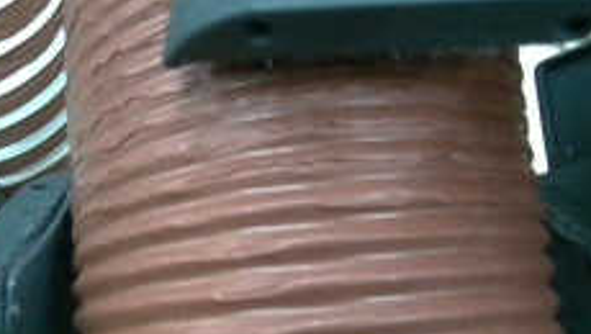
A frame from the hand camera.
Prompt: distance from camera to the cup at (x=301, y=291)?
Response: Approx. 5.3 cm

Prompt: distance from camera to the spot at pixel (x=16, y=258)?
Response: Approx. 6.8 cm

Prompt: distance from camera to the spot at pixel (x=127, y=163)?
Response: Approx. 6.2 cm

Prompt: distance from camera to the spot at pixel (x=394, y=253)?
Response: Approx. 5.5 cm

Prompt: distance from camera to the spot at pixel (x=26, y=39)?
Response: Approx. 16.9 cm

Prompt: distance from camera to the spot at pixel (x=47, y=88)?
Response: Approx. 18.6 cm

